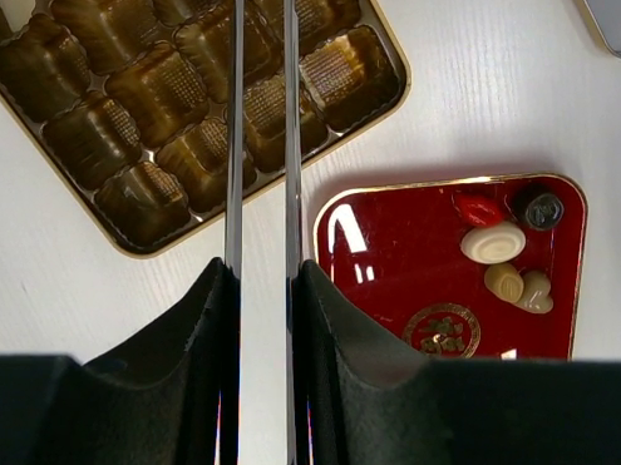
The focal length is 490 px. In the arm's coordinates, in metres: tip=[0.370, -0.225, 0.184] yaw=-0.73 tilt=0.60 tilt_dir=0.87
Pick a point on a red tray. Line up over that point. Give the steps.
Red tray: pixel (387, 240)
Where the gripper would land: (269, 187)
Error right in the image ~ 0.076 m
Error up in the image ~ -0.047 m
Image right, in the arm's axes = (cos(yaw), sin(yaw)) = (cos(-0.73), sin(-0.73)) = (0.745, -0.667)
Image up, in the arm's axes = (-sin(yaw), cos(yaw)) = (0.667, 0.745)
Move = error right * image right + error up * image up = 0.076 * (0.745, -0.667) + (-0.047) * (0.667, 0.745) = (0.025, -0.086) m
New position = tip + move = (0.370, -0.225) + (0.025, -0.086) = (0.395, -0.311) m
Distance to move = sqrt(0.025**2 + (-0.086)**2) = 0.090 m
Lined up already (within 0.02 m)? 0.090 >= 0.02, so no
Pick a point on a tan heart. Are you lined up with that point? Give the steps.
Tan heart: pixel (533, 301)
Where the gripper would land: (269, 187)
Error right in the image ~ 0.174 m
Error up in the image ~ -0.086 m
Image right, in the arm's axes = (cos(yaw), sin(yaw)) = (cos(-0.73), sin(-0.73)) = (0.745, -0.667)
Image up, in the arm's axes = (-sin(yaw), cos(yaw)) = (0.667, 0.745)
Move = error right * image right + error up * image up = 0.174 * (0.745, -0.667) + (-0.086) * (0.667, 0.745) = (0.072, -0.180) m
New position = tip + move = (0.370, -0.225) + (0.072, -0.180) = (0.442, -0.405) m
Distance to move = sqrt(0.072**2 + (-0.180)**2) = 0.194 m
Lined up (within 0.02 m)? 0.194 >= 0.02, so no
